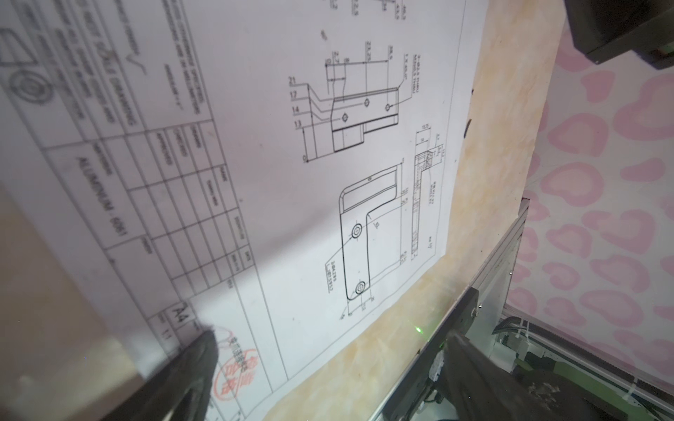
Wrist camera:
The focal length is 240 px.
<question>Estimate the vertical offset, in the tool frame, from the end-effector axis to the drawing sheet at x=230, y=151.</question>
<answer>It's 0.068 m up.</answer>
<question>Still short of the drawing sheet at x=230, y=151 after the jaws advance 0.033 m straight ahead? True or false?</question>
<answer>false</answer>
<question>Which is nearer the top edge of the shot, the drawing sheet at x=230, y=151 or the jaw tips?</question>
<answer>The drawing sheet at x=230, y=151 is nearer the top of the shot than the jaw tips.</answer>
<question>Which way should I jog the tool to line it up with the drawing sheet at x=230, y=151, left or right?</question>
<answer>Left, that's it.</answer>
